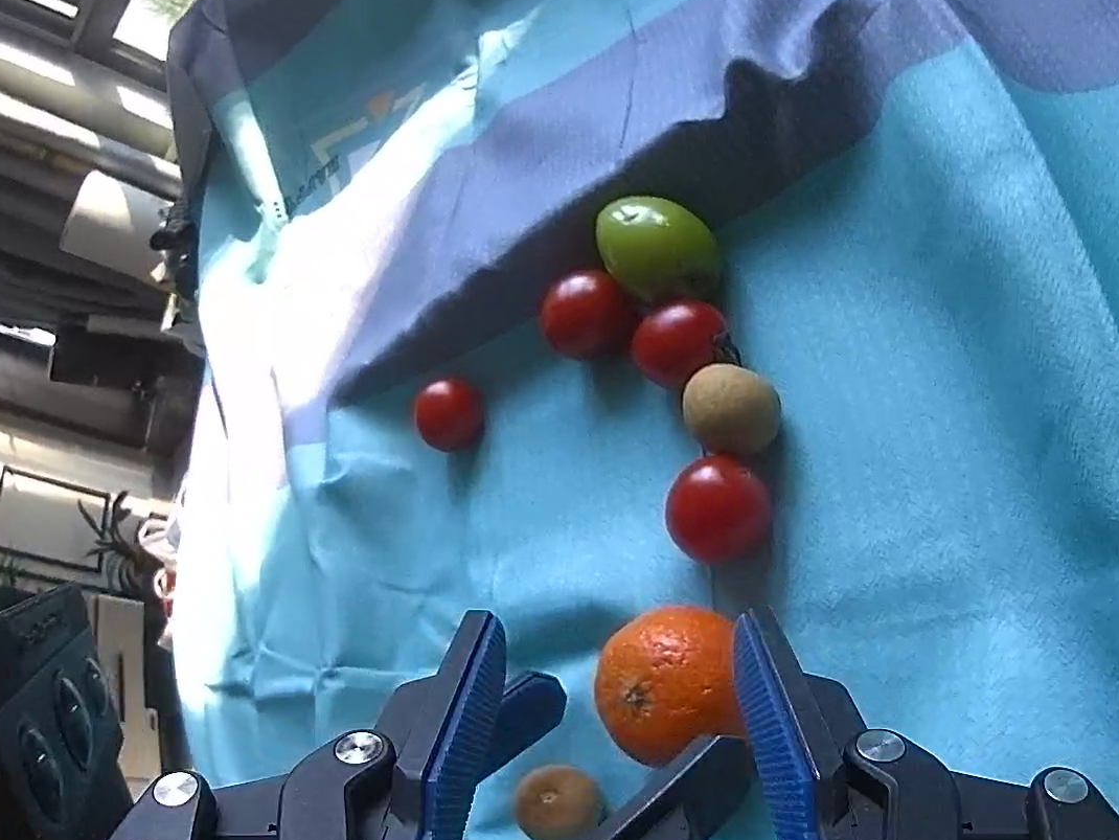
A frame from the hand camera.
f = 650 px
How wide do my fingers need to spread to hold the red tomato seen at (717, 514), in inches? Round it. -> 1 inch
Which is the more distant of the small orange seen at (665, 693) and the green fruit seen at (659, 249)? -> the green fruit
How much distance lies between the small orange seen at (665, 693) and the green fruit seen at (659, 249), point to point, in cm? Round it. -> 13 centimetres
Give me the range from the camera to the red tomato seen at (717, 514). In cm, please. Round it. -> 16 centimetres
